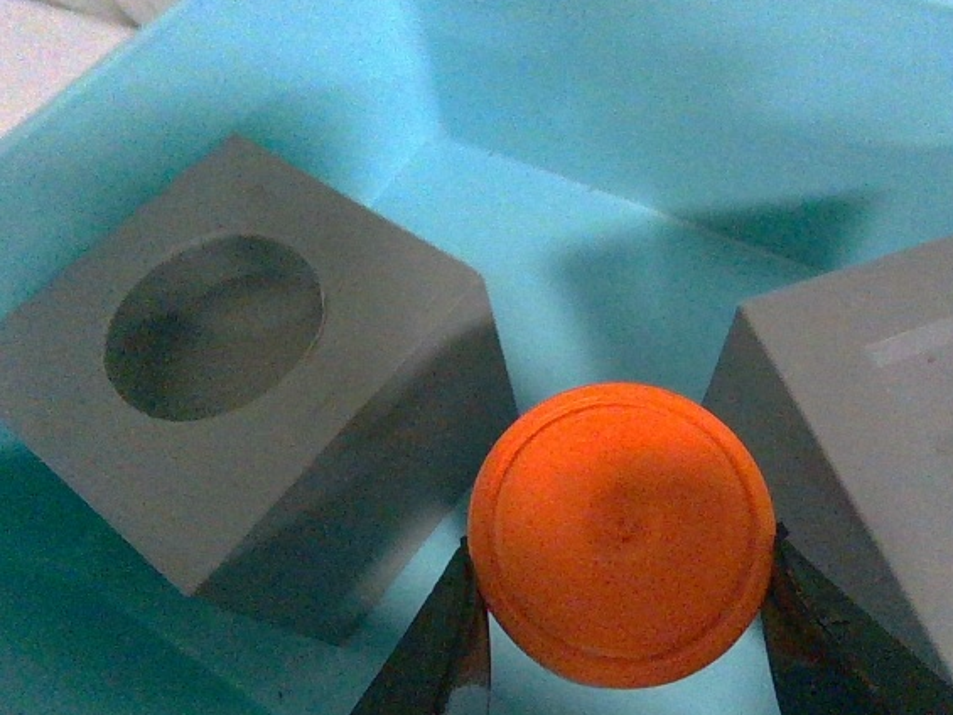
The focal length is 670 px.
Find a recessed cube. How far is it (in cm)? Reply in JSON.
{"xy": [260, 378], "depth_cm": 15.7}
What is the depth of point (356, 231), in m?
0.17
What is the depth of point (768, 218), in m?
0.24
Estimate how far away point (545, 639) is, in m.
0.09
